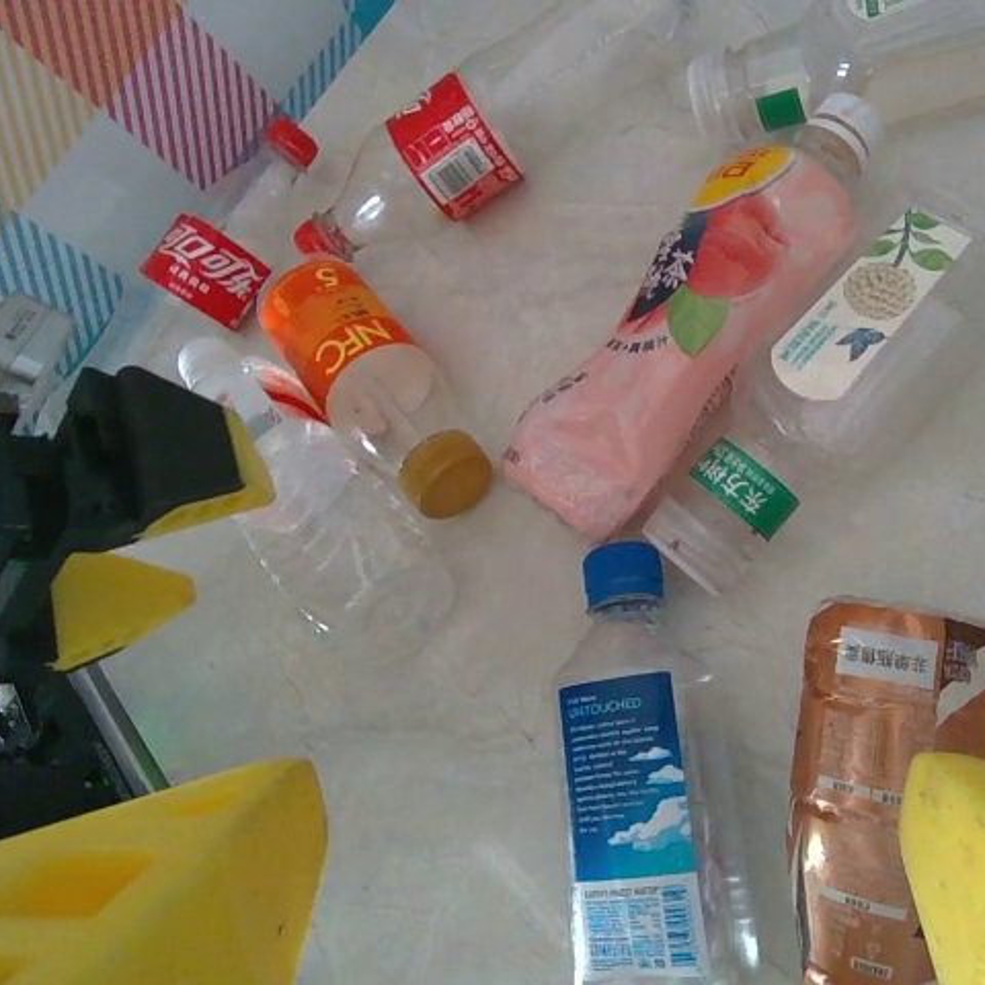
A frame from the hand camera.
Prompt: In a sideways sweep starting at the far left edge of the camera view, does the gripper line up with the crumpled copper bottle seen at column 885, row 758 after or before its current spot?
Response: After

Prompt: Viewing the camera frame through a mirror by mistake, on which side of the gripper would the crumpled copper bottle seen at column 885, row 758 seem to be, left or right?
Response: Left

